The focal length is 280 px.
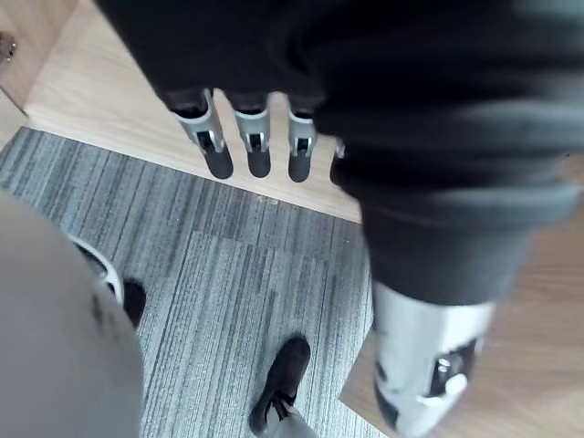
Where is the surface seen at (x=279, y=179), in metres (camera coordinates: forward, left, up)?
(0.592, 0.041, 0.100)

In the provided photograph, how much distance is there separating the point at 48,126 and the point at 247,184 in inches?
13.69

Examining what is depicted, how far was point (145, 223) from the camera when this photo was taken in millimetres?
523

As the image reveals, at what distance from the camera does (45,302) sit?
3.67 inches

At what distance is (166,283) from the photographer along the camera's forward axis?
1.698ft

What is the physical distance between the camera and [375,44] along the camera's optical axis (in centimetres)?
4.3

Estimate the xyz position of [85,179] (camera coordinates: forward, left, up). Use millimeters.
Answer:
(499, 385, 84)

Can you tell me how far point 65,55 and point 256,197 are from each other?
15.91 inches

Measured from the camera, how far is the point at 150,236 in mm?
521

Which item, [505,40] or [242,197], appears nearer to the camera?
[505,40]

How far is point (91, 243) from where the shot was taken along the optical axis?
19.14 inches

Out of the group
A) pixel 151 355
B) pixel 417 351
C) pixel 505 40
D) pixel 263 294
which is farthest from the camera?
pixel 263 294

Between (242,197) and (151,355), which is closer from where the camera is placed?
(151,355)

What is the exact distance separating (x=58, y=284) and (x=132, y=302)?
449mm

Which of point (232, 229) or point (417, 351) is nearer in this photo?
point (417, 351)

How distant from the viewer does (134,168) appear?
1.749ft

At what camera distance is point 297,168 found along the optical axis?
0.605ft

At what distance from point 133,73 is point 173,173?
188 mm

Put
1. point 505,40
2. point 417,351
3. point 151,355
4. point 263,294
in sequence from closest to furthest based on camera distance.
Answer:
point 505,40 < point 417,351 < point 151,355 < point 263,294

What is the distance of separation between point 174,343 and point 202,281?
4.66 inches

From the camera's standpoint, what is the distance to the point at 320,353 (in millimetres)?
602

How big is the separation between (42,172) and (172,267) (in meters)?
0.271

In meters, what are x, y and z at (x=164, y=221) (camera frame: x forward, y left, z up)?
(0.535, 0.260, 0.009)
